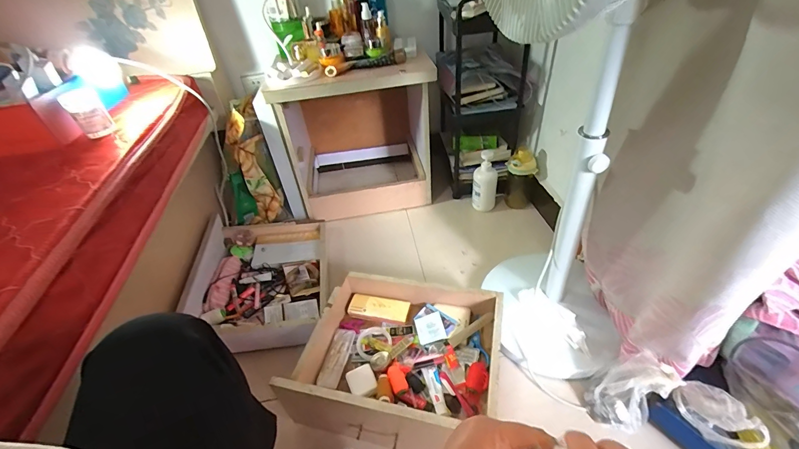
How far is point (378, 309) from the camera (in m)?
0.85
